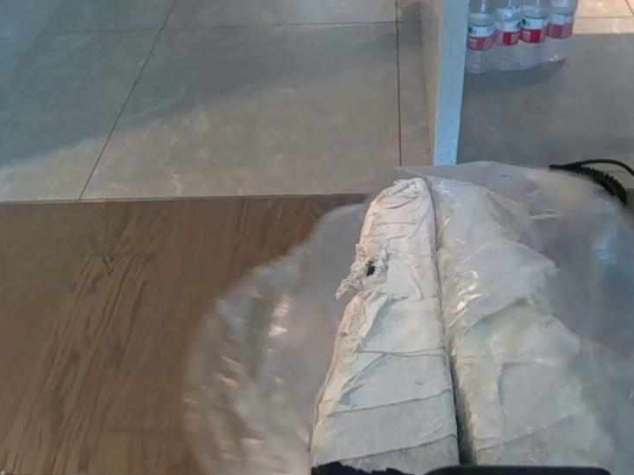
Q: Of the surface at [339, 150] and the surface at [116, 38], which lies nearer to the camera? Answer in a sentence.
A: Out of the surface at [339, 150] and the surface at [116, 38], closest to the camera is the surface at [339, 150].
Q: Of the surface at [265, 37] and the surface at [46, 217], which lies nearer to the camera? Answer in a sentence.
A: Out of the surface at [265, 37] and the surface at [46, 217], closest to the camera is the surface at [46, 217].
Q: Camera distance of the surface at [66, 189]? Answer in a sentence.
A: From where the picture was taken, the surface at [66, 189] is about 112.7 cm away.
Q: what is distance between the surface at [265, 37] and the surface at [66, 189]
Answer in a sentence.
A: The vector from the surface at [265, 37] to the surface at [66, 189] has a length of 60.6 cm.
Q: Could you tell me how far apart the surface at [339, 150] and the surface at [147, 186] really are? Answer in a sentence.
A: The surface at [339, 150] and the surface at [147, 186] sit about 37.3 cm from each other.
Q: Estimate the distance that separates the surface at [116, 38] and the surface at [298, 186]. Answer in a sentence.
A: The distance separating the surface at [116, 38] and the surface at [298, 186] is roughly 74.5 cm.
